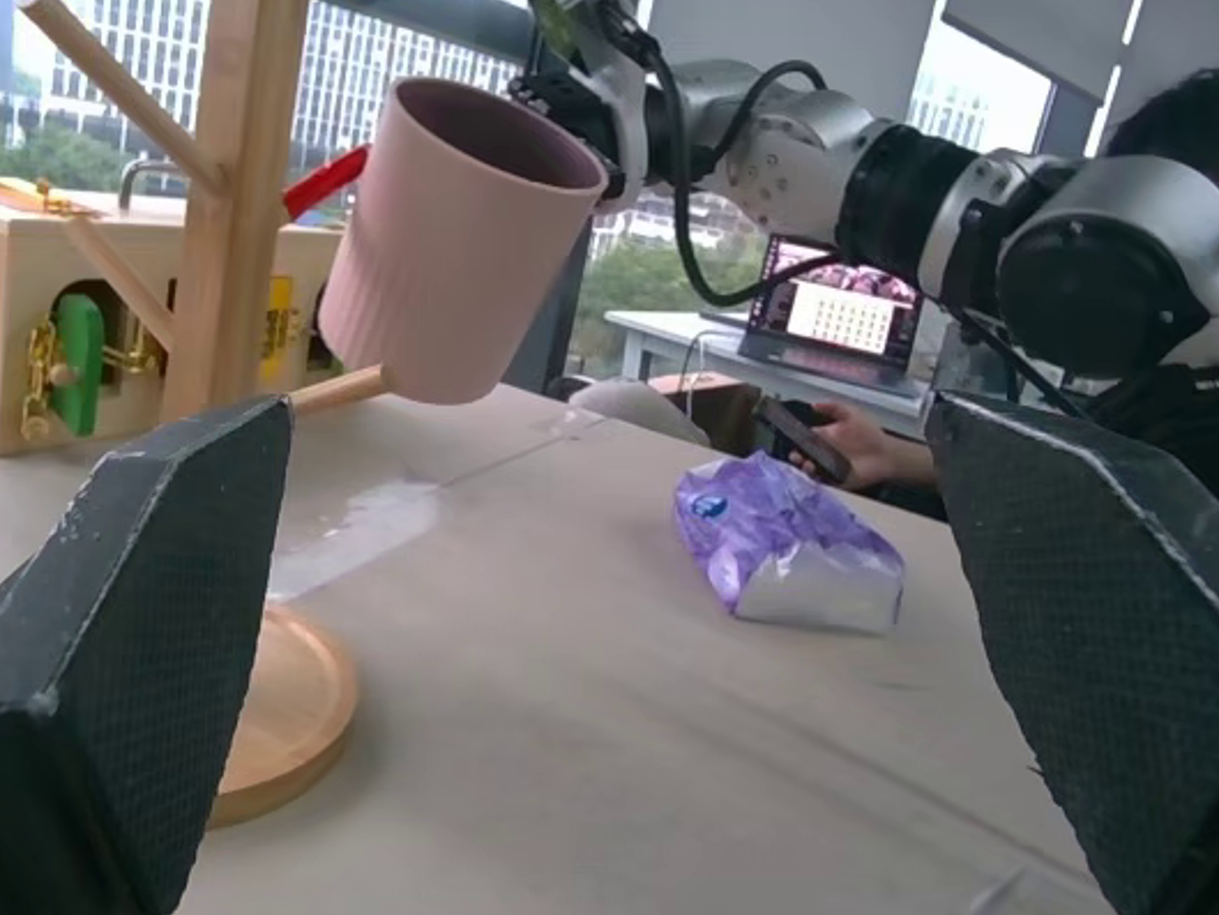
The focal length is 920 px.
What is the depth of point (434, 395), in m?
0.327
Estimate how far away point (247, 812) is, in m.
0.266
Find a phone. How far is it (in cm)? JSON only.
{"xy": [833, 464], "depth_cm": 78.7}
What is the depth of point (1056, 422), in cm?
8.3
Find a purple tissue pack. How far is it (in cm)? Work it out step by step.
Position in the image: (782, 549)
Edge pixels: (681, 529), (896, 553)
Span in pixels = √((896 - 681)² + (553 - 529)²) = 216 px
Actual span ≈ 11.4 cm
Distance from the camera = focal length · actual span / span in pixels = 920 · 11.4 / 216 = 48.6 cm
